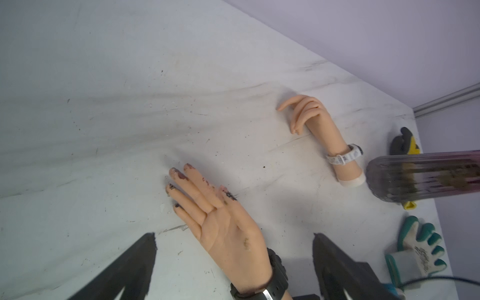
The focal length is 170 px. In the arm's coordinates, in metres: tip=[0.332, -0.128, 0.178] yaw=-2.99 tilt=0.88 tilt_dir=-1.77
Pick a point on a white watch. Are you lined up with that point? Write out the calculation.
White watch: pixel (340, 159)
Spot straight below the gripper: (194, 225)
Offset right in the picture ≈ 0.260 m
Offset up in the picture ≈ 0.101 m
Picture right, in the arm's axes = (cos(yaw), sin(yaw)) = (cos(-2.99), sin(-2.99)) = (-0.989, -0.151)
Picture up, in the arm's axes = (-sin(yaw), cos(yaw)) = (0.151, -0.989)
Move = offset right · picture right + offset up · picture up = 0.260 · (-0.989, -0.151) + 0.101 · (0.151, -0.989) = (-0.242, -0.139) m
Goal = tip + move = (0.332, -0.128) + (-0.242, -0.139) = (0.090, -0.267) m
Distance to move = √((-0.242)² + (-0.139)²) = 0.279 m
Lined up (within 0.02 m)? 0.279 ≥ 0.02, so no
